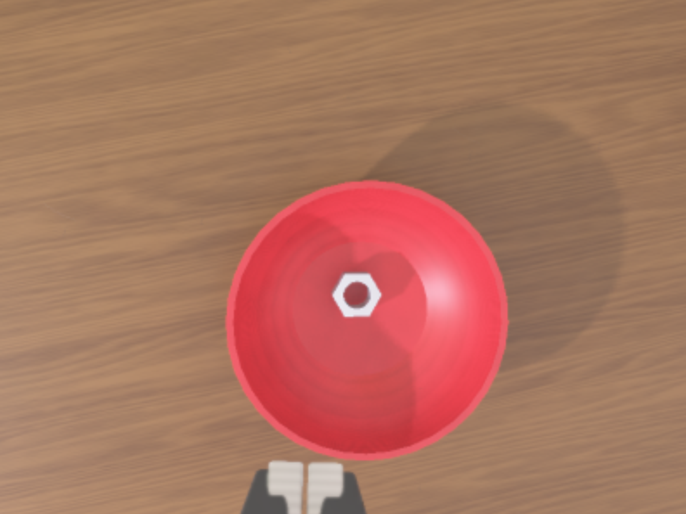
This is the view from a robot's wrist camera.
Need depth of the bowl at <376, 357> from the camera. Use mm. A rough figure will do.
332

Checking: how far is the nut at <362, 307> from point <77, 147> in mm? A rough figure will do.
149

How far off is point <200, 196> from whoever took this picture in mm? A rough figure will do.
320

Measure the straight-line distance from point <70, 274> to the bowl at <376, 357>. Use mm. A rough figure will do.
147

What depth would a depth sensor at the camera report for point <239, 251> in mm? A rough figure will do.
325

